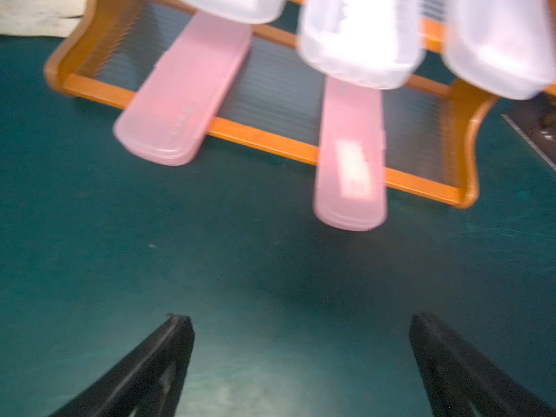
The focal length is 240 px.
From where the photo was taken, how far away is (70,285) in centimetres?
23.0

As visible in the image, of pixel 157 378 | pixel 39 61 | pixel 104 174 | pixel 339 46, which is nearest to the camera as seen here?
pixel 157 378

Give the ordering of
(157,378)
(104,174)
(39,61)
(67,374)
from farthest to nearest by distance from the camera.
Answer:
1. (39,61)
2. (104,174)
3. (67,374)
4. (157,378)

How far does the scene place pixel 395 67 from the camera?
131mm

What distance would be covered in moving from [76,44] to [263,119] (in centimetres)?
21.2

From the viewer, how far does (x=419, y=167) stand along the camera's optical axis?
31.1cm

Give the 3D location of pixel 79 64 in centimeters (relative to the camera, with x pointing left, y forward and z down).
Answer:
(22.1, 27.8, -15.1)

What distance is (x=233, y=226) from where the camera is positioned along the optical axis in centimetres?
26.5

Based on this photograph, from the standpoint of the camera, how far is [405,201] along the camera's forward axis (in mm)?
302

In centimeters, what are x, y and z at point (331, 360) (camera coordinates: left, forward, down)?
(-5.3, 23.0, 13.8)

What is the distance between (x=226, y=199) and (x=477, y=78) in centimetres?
24.6

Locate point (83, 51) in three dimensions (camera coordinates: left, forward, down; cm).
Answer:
(21.7, 27.8, -16.5)

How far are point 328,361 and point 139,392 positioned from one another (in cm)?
20.0

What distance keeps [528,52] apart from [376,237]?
196mm

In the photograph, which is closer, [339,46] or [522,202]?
[339,46]

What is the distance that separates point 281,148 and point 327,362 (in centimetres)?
21.8

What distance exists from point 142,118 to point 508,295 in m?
0.461

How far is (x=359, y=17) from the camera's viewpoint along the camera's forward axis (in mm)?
140

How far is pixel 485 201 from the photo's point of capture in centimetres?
31.6

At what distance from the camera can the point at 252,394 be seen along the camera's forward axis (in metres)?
0.216

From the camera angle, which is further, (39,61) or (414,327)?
(39,61)

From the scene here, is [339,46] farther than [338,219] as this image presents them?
No

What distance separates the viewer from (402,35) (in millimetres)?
139
